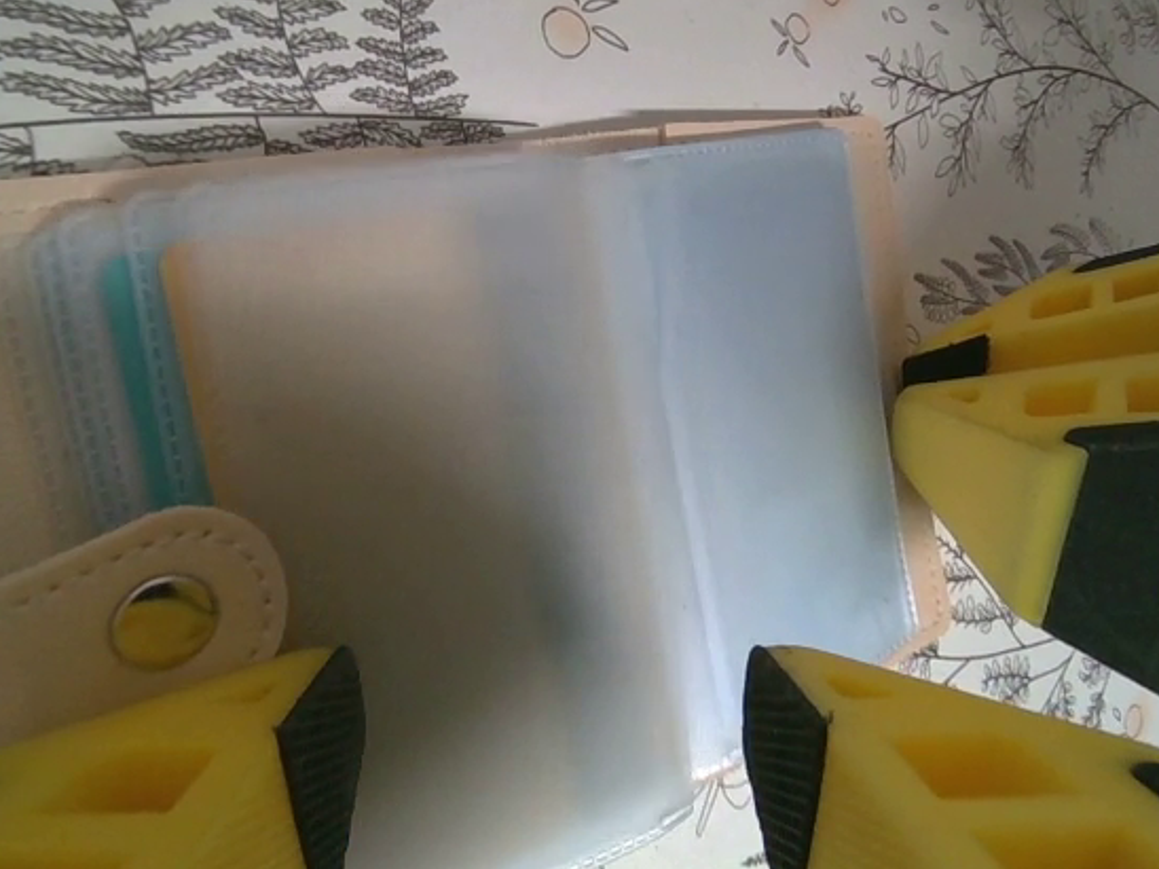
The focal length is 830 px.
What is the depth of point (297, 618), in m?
0.10
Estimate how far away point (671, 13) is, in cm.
13.7
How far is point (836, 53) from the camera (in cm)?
15.7
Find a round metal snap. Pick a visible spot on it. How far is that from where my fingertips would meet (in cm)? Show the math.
Where the fingertips would meet: pixel (553, 685), depth ≈ 9.4 cm
Round metal snap: pixel (166, 620), depth ≈ 8.4 cm
Forward = object depth - fingertip depth = 8.4 - 9.4 = -1.0 cm
Right of the fingertips ≈ -4.0 cm
Down from the fingertips ≈ -1.0 cm
Distance = √(forward² + right² + down²) = √((-1.0)² + (-4.0)² + (-1.0)²) = 4.2 cm
